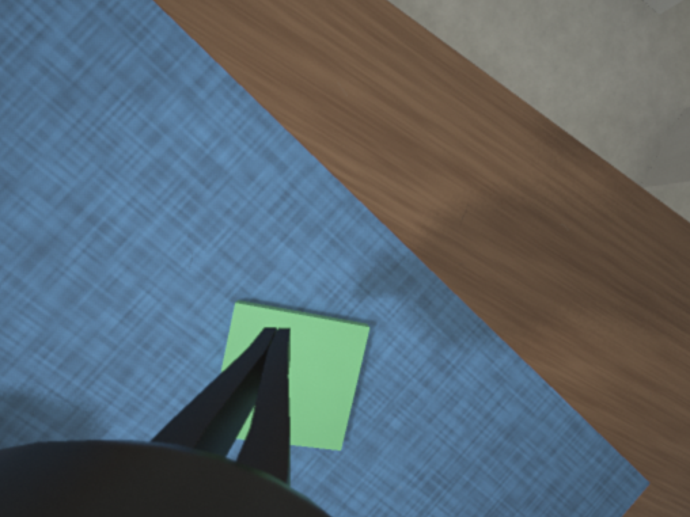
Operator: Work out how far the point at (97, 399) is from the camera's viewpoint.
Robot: Around 17.8 centimeters.
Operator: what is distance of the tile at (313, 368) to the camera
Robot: I'd estimate 18.7 centimeters.
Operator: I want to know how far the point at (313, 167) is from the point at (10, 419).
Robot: 23.0 centimeters or so.
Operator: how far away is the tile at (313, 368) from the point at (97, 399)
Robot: Close to 13.0 centimeters.
